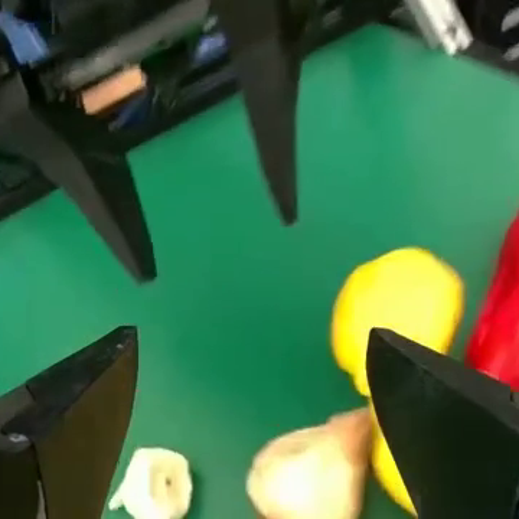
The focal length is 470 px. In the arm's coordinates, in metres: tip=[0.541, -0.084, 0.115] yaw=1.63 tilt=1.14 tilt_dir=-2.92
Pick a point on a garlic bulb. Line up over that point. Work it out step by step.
Garlic bulb: at (304, 483)
Where the gripper would land: (322, 467)
Offset right in the image ≈ -0.006 m
Offset up in the image ≈ -0.005 m
Image right, in the arm's axes = (cos(yaw), sin(yaw)) = (cos(1.63), sin(1.63)) = (-0.059, 0.998)
Image up, in the arm's axes = (-sin(yaw), cos(yaw)) = (-0.998, -0.059)
Move = offset right × image right + offset up × image up = -0.006 × (-0.059, 0.998) + (-0.005) × (-0.998, -0.059) = (0.005, -0.006) m
Target = tip + move = (0.541, -0.084) + (0.005, -0.006) = (0.546, -0.090) m
Distance to move = √(0.005² + (-0.006)²) = 0.008 m
Lined up to begin with (within 0.02 m)? 0.008 < 0.02, so yes
